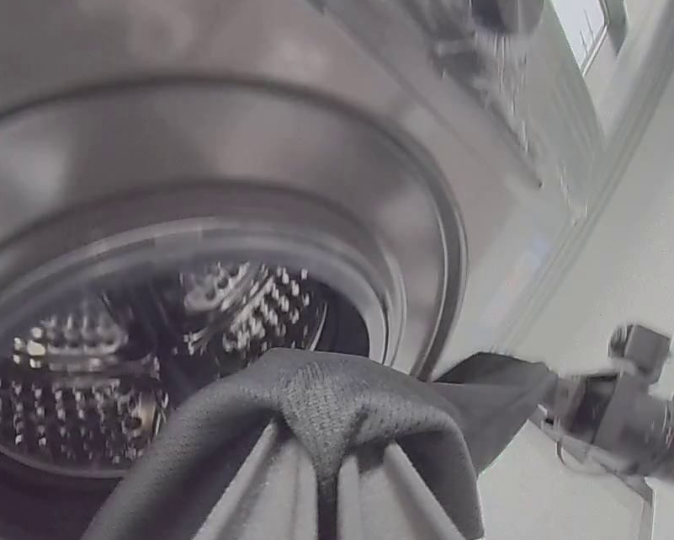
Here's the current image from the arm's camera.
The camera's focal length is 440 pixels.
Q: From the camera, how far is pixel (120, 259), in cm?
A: 17.4 cm.
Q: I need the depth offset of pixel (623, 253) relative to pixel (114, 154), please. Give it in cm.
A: 202.6 cm.
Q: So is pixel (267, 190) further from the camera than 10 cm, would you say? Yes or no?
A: Yes.
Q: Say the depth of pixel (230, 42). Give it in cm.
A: 14.3 cm.
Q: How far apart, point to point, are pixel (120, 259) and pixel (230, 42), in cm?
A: 10.0 cm.
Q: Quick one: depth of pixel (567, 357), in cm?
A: 231.6 cm.
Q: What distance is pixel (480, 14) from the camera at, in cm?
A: 19.1 cm.
